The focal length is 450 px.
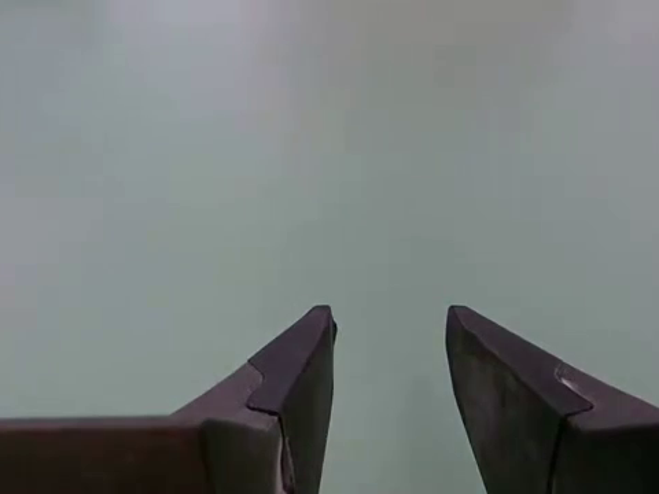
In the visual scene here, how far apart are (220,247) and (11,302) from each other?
10.8 centimetres

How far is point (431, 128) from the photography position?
248mm

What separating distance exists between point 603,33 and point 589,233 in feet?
0.504

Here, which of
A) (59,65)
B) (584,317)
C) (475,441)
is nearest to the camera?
(475,441)

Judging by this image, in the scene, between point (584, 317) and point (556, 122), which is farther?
point (556, 122)

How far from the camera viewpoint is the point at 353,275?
0.206 metres

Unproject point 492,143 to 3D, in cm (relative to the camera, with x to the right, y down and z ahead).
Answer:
(8.7, -5.6, 23.6)

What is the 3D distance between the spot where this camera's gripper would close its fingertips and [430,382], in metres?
0.078

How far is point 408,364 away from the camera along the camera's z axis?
180 mm

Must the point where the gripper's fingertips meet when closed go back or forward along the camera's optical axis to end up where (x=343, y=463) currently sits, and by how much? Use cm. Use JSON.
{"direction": "forward", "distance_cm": 5.5}

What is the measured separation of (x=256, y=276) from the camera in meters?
0.214

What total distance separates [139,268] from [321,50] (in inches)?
7.29

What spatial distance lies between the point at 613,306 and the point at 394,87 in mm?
172

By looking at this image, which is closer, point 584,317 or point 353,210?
point 584,317

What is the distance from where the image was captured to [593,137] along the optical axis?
0.227m

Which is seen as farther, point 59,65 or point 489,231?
point 59,65

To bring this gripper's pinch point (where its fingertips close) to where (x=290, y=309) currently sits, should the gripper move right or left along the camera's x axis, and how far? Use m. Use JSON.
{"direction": "left", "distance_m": 0.032}

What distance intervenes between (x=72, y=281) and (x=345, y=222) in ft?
0.464

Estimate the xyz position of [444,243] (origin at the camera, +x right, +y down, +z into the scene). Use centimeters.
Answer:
(5.4, -0.2, 20.8)

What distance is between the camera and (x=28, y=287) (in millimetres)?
232

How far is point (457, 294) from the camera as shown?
193 mm

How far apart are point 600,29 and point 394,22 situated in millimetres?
131

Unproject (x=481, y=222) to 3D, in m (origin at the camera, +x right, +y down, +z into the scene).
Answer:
(0.073, -0.011, 0.210)

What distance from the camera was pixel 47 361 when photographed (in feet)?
0.679

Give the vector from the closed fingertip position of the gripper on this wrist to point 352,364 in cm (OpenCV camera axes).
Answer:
(-0.5, 2.8, 7.5)

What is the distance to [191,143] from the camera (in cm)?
27.2

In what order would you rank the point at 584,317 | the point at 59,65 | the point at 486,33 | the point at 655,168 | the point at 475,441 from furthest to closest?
1. the point at 59,65
2. the point at 486,33
3. the point at 655,168
4. the point at 584,317
5. the point at 475,441
